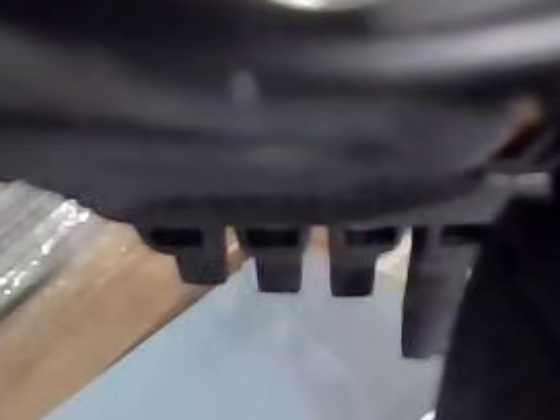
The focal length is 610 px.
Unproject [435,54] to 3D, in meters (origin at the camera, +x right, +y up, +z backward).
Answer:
(0.011, 0.011, -0.047)

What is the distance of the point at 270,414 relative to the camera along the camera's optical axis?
446 mm

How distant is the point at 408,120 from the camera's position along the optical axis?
51 millimetres

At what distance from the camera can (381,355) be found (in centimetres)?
43.8

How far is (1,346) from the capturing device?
2.291ft

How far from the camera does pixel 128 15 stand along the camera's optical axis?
4.9 cm

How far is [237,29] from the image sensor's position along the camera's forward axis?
0.160 feet

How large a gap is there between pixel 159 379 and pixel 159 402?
0.027 m

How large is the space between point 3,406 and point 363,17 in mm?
684

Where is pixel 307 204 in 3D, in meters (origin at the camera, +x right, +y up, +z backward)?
(0.003, 0.000, -0.072)

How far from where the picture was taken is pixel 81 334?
644mm

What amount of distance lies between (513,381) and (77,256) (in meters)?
0.734

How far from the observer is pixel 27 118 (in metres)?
0.055

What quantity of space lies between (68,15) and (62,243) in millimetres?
764

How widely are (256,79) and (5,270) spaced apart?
785mm

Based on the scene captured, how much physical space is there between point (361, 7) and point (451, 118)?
11mm

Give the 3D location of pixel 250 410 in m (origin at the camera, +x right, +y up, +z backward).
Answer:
(-0.024, -0.155, -0.461)

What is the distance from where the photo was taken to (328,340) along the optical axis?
478mm
